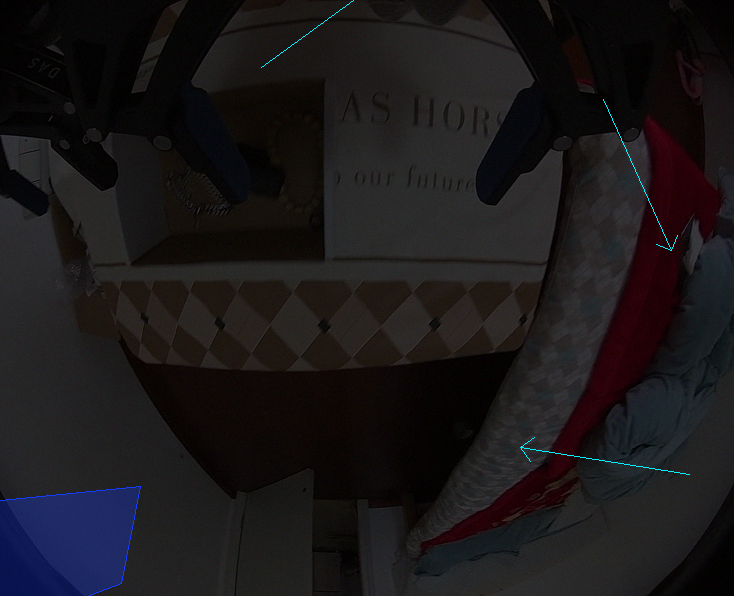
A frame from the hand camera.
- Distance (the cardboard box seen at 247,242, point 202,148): 16cm
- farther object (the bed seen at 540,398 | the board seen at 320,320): The bed
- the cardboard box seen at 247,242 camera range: 22cm
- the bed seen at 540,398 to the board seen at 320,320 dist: 40cm
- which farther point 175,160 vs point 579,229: Point 579,229
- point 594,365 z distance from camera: 34cm
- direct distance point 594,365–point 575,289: 16cm
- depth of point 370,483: 142cm
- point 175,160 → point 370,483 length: 182cm
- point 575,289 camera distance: 31cm
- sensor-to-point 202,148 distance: 7cm
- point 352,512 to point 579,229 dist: 239cm
